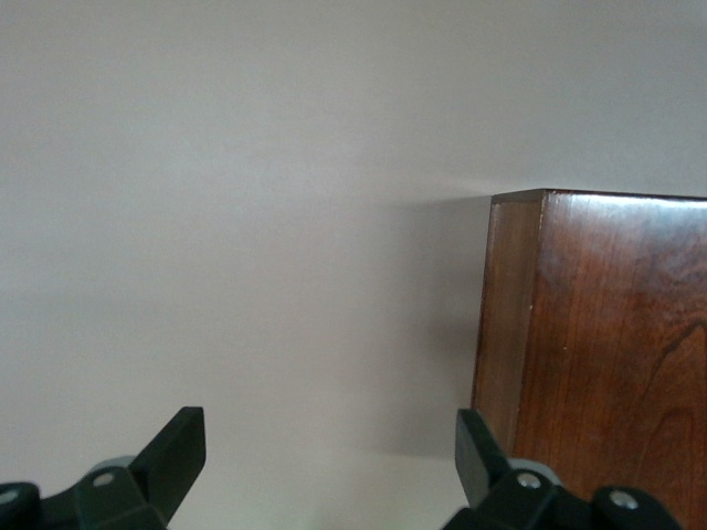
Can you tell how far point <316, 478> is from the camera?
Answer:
68.2 centimeters
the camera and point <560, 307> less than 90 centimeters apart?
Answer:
yes
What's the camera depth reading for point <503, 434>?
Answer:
47.0 centimeters
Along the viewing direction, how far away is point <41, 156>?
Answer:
64.6 centimeters
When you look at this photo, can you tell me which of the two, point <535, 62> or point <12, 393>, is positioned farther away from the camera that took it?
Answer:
point <12, 393>
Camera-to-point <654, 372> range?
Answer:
40.9 centimeters
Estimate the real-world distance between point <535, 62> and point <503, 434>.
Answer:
48.3 centimeters
